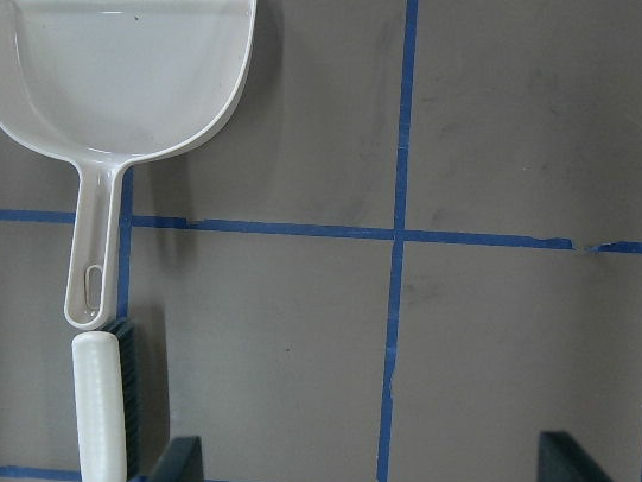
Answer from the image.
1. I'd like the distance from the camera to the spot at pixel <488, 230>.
around 483 millimetres
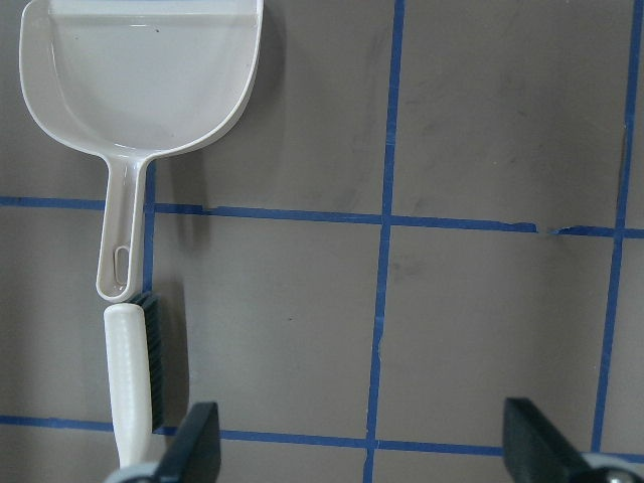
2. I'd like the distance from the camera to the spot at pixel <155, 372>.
around 480 millimetres
